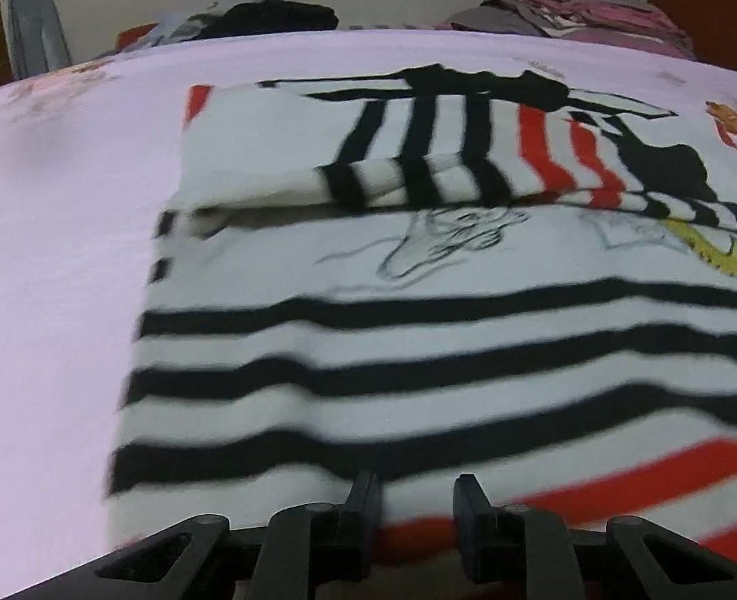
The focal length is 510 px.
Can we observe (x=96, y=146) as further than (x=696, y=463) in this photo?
Yes

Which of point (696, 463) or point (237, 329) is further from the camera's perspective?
point (237, 329)

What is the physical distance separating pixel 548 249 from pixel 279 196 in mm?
137

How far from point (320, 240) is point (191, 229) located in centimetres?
7.0

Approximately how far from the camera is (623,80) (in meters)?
0.51

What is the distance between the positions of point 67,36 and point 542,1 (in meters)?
1.64

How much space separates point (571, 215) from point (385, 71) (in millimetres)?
261

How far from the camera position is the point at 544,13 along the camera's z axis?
3.533 feet

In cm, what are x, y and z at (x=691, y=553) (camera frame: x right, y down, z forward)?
(5.7, 4.4, 6.8)

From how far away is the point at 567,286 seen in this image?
0.22 meters

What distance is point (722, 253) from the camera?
0.25 metres

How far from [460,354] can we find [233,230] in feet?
0.43

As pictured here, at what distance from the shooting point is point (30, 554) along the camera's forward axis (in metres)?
0.13

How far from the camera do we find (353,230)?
0.25 meters

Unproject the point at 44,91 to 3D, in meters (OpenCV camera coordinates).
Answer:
(-0.380, -0.255, 0.466)

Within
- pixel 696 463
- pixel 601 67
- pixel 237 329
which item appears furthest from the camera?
pixel 601 67

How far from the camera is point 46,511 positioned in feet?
0.46

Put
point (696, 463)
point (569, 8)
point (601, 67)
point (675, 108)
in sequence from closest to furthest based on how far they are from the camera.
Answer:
point (696, 463)
point (675, 108)
point (601, 67)
point (569, 8)

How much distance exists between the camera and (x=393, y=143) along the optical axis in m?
0.30

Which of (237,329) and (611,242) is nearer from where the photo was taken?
(237,329)

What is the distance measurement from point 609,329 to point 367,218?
13.2cm

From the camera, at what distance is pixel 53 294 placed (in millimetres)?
221

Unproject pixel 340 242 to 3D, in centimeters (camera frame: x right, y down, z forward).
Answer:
(-1.4, -2.8, 24.5)
